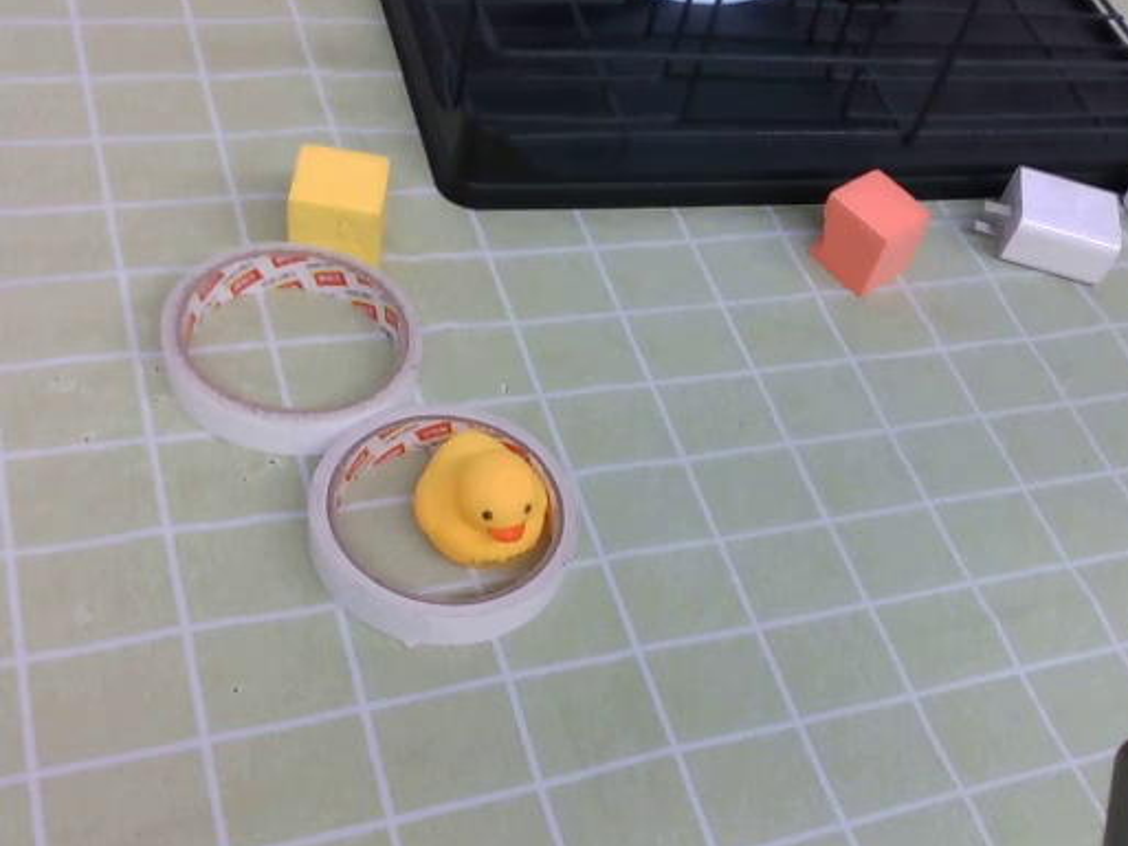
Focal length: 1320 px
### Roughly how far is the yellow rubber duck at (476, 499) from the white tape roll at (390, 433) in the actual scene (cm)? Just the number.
5.6

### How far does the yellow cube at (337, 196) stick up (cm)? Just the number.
3.8

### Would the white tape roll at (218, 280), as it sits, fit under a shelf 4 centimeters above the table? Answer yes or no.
yes

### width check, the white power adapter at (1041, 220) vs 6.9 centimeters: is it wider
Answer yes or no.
no

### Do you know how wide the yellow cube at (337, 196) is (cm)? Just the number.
3.6

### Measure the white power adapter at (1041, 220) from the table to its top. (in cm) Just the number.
3.0

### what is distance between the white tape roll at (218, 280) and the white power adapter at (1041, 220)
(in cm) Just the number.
37.5

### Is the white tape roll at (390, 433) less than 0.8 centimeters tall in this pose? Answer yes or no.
no

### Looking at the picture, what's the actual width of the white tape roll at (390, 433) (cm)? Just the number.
9.2

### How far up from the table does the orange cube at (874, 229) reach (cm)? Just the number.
3.8

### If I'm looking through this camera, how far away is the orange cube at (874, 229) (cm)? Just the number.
59.3

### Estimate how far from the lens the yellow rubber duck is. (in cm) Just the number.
45.1

